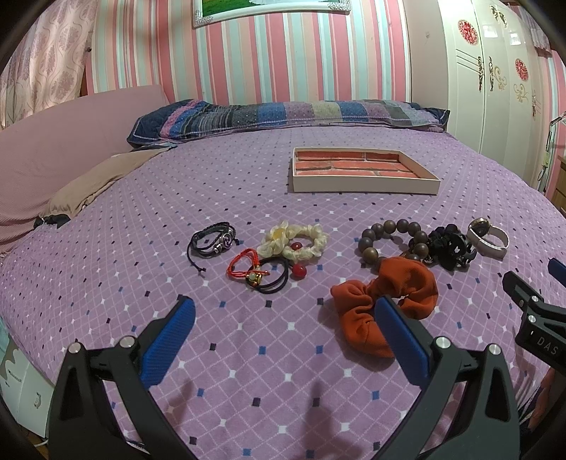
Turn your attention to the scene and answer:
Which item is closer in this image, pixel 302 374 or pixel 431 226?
pixel 302 374

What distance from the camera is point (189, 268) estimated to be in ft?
0.872

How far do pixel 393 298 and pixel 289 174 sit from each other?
0.413 metres

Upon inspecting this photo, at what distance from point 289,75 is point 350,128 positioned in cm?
92.0

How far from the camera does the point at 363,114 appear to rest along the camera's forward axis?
3.683 ft

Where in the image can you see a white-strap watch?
[488, 239]

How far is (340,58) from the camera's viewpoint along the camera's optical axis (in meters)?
1.371

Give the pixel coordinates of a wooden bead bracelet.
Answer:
(393,241)

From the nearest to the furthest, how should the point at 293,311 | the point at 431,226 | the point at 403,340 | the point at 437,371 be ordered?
the point at 437,371 → the point at 403,340 → the point at 293,311 → the point at 431,226

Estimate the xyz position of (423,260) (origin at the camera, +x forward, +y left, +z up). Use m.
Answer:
(0.244, -0.185, -0.038)

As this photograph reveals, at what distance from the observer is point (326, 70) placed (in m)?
1.453

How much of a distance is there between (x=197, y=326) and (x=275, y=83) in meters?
1.921

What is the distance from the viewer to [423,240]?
23.2cm

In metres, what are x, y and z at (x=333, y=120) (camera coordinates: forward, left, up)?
(1.133, -0.292, 0.651)

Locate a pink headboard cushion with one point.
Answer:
(53, 142)

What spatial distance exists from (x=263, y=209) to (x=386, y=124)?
3.894 feet

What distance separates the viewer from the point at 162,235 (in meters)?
0.333

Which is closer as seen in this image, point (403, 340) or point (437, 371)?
point (437, 371)

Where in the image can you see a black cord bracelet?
[212,241]

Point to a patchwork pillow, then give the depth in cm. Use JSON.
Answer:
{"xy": [283, 117], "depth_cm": 114.7}

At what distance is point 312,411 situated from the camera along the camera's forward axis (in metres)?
0.132

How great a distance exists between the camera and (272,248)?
268 mm

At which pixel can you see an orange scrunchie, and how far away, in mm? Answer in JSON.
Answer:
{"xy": [417, 281], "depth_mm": 158}
